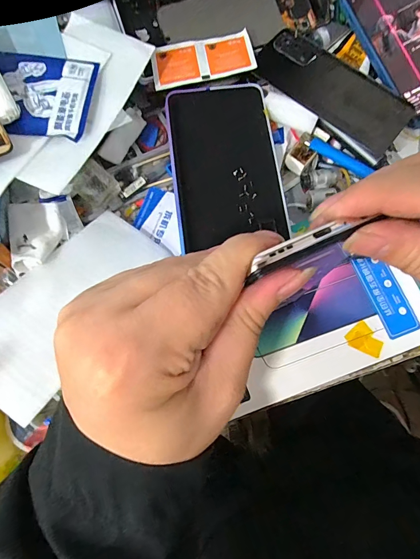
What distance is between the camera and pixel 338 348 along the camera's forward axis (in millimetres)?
286

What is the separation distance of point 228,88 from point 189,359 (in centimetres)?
30.5

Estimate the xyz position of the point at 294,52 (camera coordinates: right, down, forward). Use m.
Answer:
(0.084, -0.226, 0.340)

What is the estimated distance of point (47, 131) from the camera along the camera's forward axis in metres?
0.281

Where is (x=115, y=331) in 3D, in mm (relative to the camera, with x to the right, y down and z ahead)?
(-31, 17, 113)

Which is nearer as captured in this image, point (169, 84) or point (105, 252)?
point (105, 252)

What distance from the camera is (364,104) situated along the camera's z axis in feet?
1.029

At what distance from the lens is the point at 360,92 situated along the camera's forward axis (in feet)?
1.038

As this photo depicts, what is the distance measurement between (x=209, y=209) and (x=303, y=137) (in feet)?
0.400

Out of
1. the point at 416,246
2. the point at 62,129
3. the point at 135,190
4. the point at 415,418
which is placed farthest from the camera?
the point at 415,418

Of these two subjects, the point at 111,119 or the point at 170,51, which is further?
the point at 170,51

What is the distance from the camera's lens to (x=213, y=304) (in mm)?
124

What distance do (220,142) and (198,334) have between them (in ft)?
0.851

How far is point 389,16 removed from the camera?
340 millimetres

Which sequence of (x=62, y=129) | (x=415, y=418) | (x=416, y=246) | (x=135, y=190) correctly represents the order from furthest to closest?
(x=415, y=418), (x=135, y=190), (x=62, y=129), (x=416, y=246)

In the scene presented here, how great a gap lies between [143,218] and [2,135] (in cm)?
12.6

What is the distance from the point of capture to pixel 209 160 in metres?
0.326

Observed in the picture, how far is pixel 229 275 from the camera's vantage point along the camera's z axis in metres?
0.131

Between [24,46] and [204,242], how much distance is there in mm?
240

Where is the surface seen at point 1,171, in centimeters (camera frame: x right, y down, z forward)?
(-16.1, -8.3, 26.5)

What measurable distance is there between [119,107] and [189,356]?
27.0cm

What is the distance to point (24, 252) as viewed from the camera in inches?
10.69

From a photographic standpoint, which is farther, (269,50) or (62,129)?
(269,50)
